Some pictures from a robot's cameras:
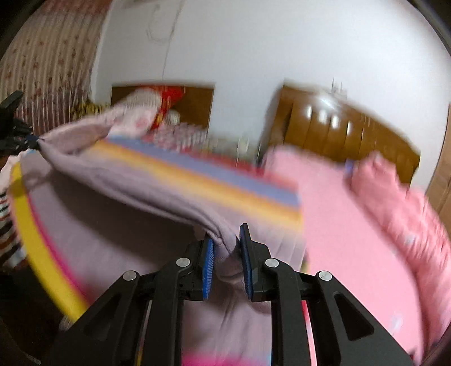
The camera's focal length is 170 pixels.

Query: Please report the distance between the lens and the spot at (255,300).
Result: Roughly 6.8 centimeters.
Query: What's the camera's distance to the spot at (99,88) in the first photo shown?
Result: Roughly 176.7 centimeters.
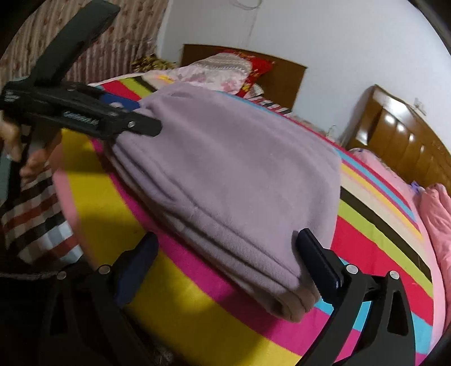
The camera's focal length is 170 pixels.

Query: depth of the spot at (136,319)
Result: Roughly 7.3 centimeters.
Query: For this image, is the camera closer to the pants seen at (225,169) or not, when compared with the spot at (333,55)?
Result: Yes.
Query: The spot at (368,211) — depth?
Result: Roughly 21.7 centimeters.
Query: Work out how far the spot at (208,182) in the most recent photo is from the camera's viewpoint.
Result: Roughly 11.2 centimeters.
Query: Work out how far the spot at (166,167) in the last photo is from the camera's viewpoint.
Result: Roughly 11.4 centimeters.
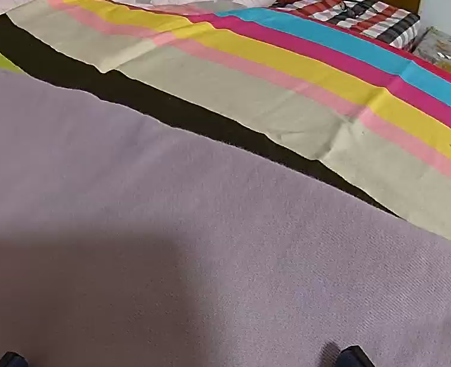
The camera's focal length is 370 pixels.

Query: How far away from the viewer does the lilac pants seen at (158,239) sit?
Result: Roughly 13.0 centimeters.
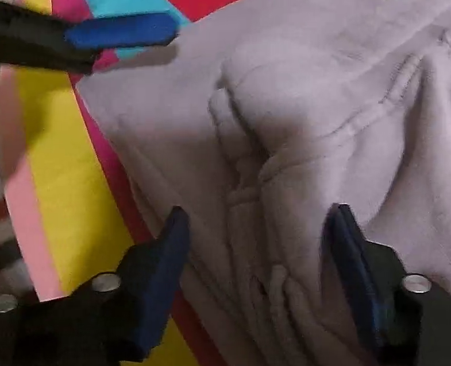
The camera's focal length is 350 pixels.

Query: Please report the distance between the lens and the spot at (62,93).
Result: Roughly 22.8 centimeters.
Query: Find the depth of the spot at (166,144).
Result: Roughly 16.7 centimeters.
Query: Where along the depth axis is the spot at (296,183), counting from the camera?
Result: Roughly 11.8 centimeters.
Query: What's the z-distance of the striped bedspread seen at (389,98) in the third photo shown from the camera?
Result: Roughly 25.9 centimeters.
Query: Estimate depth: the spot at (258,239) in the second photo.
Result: Roughly 9.1 centimeters.
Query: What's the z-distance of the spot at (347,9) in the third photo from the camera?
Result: Roughly 105.4 centimeters.
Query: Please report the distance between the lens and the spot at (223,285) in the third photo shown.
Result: Roughly 11.7 centimeters.
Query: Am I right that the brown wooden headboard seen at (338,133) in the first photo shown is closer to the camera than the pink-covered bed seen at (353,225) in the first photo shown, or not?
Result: No.
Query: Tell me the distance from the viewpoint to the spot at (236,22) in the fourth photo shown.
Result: Roughly 20.4 centimeters.
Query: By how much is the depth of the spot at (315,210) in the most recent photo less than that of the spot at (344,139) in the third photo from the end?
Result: 116.8 centimeters.
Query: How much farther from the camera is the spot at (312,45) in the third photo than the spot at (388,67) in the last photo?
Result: 17.0 centimeters.
